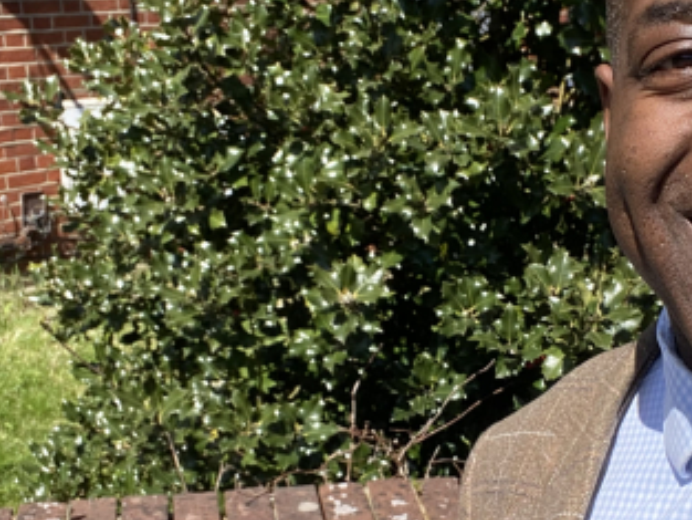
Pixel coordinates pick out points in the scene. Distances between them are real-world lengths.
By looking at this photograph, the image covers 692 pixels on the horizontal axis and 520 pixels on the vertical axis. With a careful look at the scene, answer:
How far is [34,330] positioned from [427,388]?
3731 millimetres

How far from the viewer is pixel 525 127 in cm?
263

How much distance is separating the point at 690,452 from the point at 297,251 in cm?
144

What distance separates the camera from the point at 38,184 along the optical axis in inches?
290

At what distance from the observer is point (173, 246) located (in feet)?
10.5

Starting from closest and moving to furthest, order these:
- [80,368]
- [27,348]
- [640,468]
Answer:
[640,468], [80,368], [27,348]

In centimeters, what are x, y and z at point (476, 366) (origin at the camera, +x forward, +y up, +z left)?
(285, -25, -30)

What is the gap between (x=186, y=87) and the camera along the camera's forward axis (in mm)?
3096

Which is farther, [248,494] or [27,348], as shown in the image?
[27,348]

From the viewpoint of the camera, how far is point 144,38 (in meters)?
3.32

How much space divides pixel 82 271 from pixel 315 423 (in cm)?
85

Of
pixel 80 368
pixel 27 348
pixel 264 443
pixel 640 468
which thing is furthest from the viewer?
pixel 27 348

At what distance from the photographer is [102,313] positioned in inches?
126

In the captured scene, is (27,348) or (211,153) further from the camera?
(27,348)

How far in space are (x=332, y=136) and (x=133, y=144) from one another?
26.2 inches

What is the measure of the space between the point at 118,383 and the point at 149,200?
0.50m

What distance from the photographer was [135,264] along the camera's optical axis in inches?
126

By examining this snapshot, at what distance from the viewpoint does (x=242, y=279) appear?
284cm

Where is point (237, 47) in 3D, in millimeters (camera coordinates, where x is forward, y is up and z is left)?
(3027, 501, 254)

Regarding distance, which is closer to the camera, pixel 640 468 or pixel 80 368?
pixel 640 468

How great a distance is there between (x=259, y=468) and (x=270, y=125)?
0.85m

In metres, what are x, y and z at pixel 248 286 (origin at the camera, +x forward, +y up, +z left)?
(2.87, -0.06, 0.22)

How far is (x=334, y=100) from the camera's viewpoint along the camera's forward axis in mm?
2785
